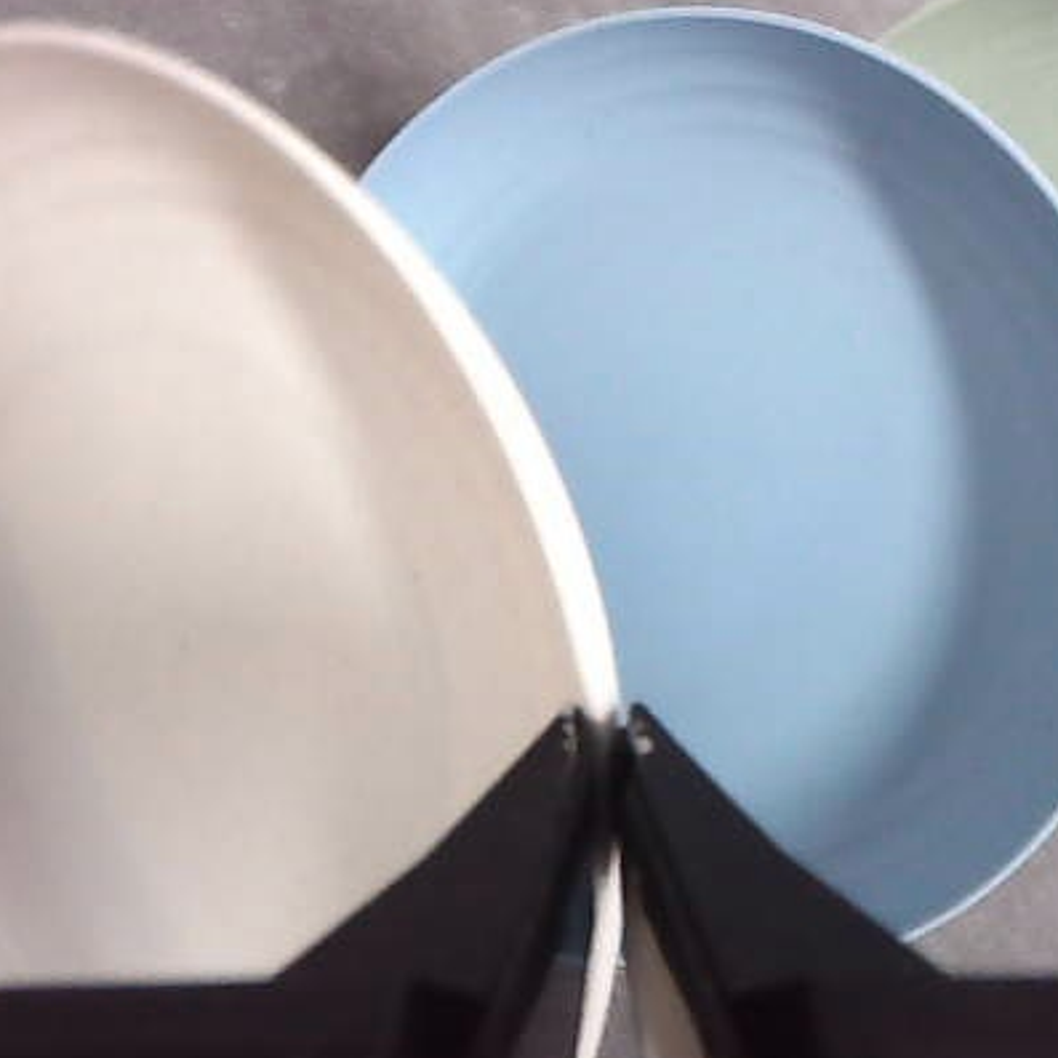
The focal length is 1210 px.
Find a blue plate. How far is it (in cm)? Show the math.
Location: (851, 451)
Edge pixels: (628, 16), (1046, 835)
Apparent size = sqrt((1046 - 628)^2 + (835 - 16)^2) = 920 px
Real size ≈ 18.0 cm
Distance from the camera = focal length * real size / apparent size = 1210 * 18.0 / 920 = 23.7 cm
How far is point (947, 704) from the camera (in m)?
0.247
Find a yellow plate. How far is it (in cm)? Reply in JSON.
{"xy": [134, 531], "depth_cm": 18.6}
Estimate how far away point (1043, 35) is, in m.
0.344
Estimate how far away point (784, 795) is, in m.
0.267
